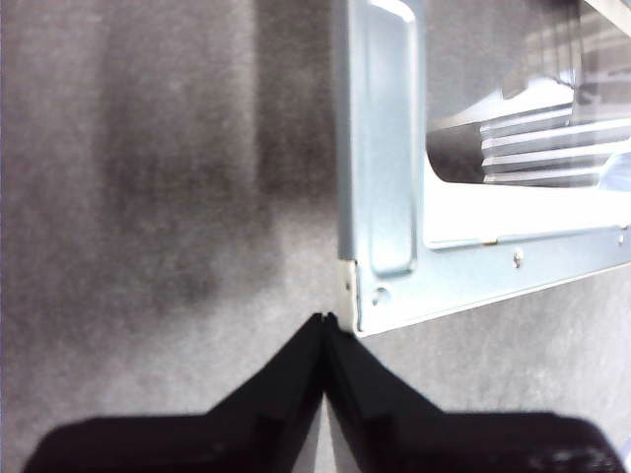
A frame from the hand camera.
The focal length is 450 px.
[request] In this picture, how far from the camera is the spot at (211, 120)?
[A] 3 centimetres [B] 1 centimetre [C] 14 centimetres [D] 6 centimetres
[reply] [C] 14 centimetres
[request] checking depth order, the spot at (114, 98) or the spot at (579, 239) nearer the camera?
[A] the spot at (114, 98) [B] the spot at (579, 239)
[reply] [A] the spot at (114, 98)
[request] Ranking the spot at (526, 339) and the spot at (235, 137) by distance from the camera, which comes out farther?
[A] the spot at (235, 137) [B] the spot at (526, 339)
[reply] [B] the spot at (526, 339)
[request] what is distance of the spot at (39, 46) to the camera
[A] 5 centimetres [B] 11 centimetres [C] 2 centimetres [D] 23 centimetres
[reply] [B] 11 centimetres
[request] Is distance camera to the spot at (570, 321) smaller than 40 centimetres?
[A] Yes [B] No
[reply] [A] Yes
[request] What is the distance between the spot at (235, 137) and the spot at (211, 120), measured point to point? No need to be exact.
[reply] 1 centimetre.
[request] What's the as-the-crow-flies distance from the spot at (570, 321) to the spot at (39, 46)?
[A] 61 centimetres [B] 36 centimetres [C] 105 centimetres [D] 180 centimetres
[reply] [B] 36 centimetres
